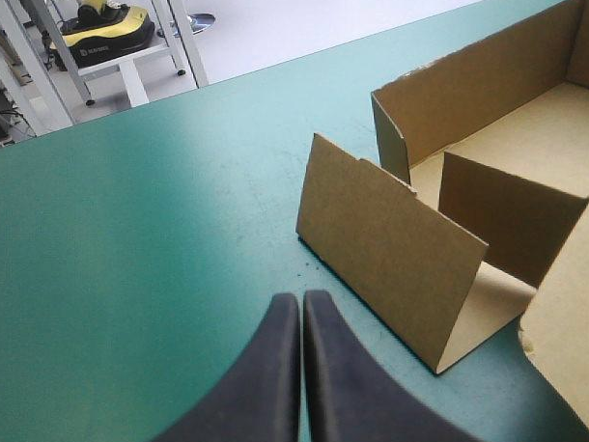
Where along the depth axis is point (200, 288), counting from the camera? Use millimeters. 413 mm
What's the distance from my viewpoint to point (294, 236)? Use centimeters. 44.2 cm
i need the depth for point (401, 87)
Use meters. 0.422 m
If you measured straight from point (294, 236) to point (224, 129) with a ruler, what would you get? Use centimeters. 23.4 cm
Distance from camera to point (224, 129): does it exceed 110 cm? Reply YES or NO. NO
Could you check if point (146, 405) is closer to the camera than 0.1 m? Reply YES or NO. NO
